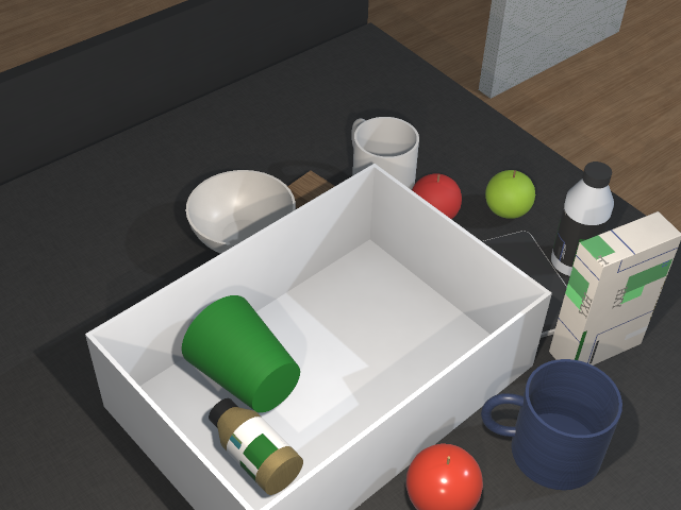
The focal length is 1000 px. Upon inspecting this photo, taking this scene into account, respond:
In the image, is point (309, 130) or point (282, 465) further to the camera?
point (309, 130)

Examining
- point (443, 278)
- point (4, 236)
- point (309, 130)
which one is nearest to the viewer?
point (443, 278)

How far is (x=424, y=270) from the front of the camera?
1.152m

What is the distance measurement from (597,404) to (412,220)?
287mm

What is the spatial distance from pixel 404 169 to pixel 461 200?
8.2 centimetres

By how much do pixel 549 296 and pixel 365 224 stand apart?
0.269m

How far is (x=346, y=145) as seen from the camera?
4.385 feet

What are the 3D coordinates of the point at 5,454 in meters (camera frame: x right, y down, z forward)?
(-0.335, 0.200, 0.996)

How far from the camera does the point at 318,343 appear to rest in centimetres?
109.8

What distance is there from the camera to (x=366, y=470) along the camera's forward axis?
36.47 inches

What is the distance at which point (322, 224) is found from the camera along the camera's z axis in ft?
3.675

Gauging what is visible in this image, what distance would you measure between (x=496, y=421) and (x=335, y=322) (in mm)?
211

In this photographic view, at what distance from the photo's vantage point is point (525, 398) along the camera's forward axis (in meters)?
0.948

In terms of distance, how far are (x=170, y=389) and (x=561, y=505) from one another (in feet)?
1.362

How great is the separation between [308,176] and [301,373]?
291mm

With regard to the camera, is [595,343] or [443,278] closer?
[595,343]

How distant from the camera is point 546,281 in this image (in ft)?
3.813

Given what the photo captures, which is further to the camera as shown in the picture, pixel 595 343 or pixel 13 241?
pixel 13 241

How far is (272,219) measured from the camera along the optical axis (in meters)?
1.220

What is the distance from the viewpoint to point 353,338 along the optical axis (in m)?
1.104

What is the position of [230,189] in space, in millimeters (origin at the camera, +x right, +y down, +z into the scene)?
(-136, -81, 1228)

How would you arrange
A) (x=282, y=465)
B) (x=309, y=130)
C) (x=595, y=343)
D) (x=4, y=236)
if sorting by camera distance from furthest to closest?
(x=309, y=130), (x=4, y=236), (x=595, y=343), (x=282, y=465)

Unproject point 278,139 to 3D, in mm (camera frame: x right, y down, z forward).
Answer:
(-84, -156, 1341)
